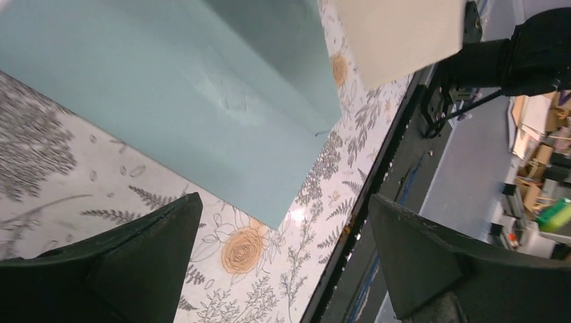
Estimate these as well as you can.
Looking through the camera, the point at (107,27) is about 0.158 metres away.
The distance between the camera and the point at (398,193) comes out to 0.389 metres.
The distance between the camera and the point at (297,58) comes out to 0.247 metres.
The point at (22,180) sits 0.146 metres from the camera.
By my estimate, the point at (360,120) is 0.315 metres from the camera.
The point at (107,27) and the point at (398,193) are 0.359 metres apart.
Between the point at (317,188) and the point at (501,215), the one that lies farther from the camera is the point at (501,215).
